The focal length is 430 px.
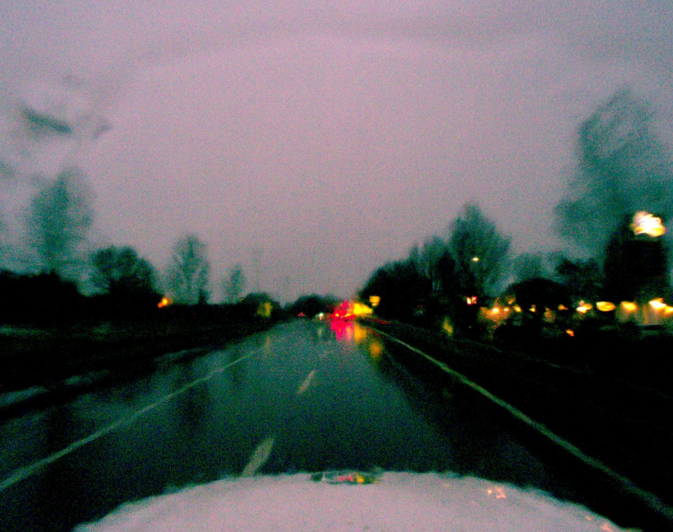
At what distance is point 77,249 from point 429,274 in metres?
23.1

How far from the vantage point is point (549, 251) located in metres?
10.7

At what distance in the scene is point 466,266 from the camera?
71.2 feet

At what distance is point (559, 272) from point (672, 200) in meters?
2.73

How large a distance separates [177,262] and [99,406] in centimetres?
1984

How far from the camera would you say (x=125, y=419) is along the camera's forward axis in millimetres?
6071

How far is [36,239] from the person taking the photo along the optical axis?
15.5 m

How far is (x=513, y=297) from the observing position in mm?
36058

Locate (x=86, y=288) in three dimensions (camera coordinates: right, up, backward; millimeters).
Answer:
(-9629, -893, -16705)

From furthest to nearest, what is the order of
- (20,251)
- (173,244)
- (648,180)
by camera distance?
(173,244) → (20,251) → (648,180)

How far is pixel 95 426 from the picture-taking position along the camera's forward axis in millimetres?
5683

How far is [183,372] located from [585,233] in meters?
27.6

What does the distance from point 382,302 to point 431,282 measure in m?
16.6

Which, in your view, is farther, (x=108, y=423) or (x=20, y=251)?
(x=20, y=251)

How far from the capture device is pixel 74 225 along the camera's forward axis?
16.6 m

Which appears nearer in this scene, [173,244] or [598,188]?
[598,188]

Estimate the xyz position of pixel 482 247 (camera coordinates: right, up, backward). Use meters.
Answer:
(7.13, 0.83, -21.17)

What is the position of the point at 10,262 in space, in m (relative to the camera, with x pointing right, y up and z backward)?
(-11.48, 0.05, -15.36)

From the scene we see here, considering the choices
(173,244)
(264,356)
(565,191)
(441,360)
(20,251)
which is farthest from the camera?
(264,356)

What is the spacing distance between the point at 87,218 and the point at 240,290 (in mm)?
29369

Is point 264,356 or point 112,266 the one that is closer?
point 112,266

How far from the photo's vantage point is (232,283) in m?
46.5

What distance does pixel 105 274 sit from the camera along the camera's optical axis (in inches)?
672
